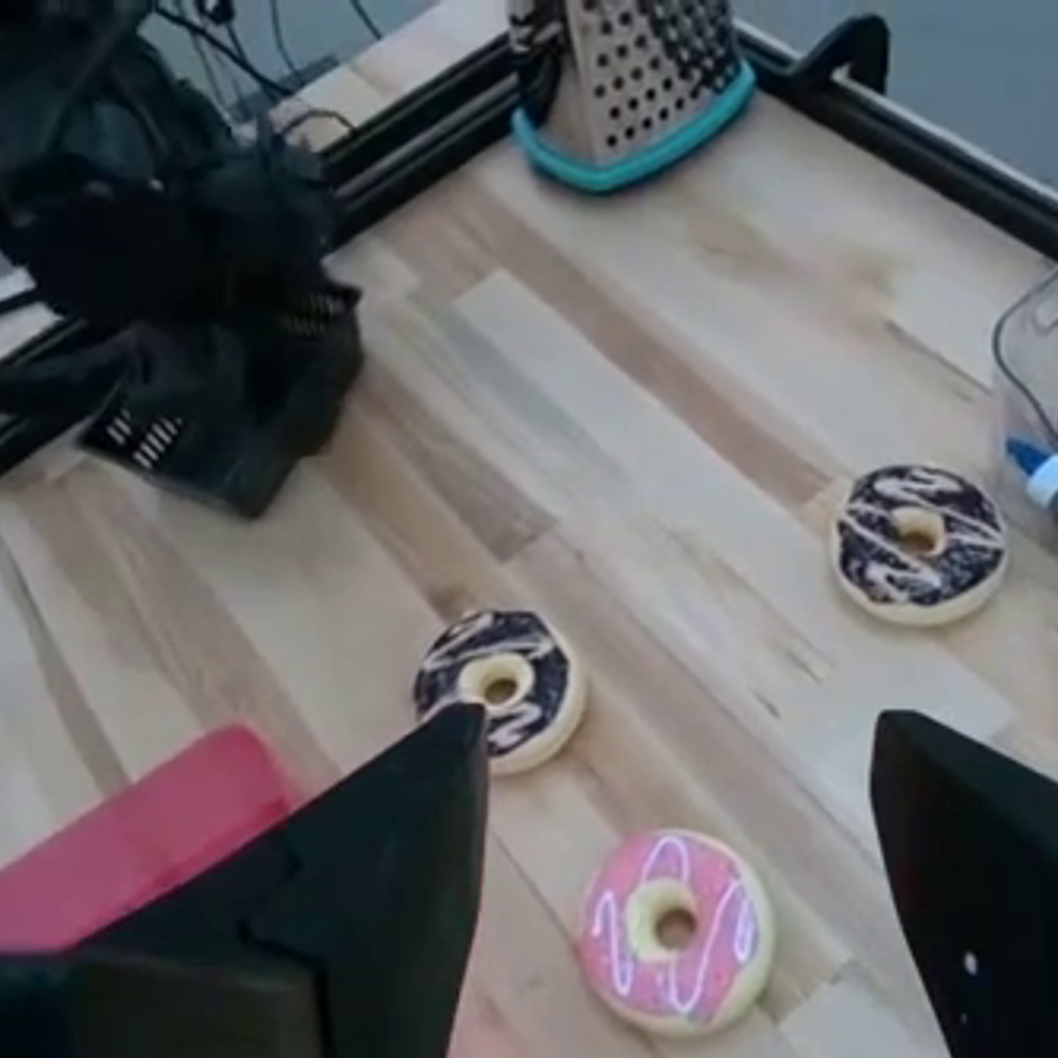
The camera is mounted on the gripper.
**In image coordinates where y increases downward, which object has the smaller y value: the pink donut @ [682, 993] or the chocolate donut @ [920, 540]?**
The chocolate donut

**Sweeping your eyes right to left across the picture, which one do you see second, the chocolate donut @ [920, 540] or the pink donut @ [682, 993]?**
The pink donut

**A graduated filter darkens the photo progressively toward its top edge. Which of the pink donut @ [682, 993] or the chocolate donut @ [920, 540] gets darkened more?**
The chocolate donut

**Suppose the pink donut @ [682, 993] was accidentally set down in the chocolate donut @ [920, 540]'s spot. To return it, should it go left or right in this view?**
Left

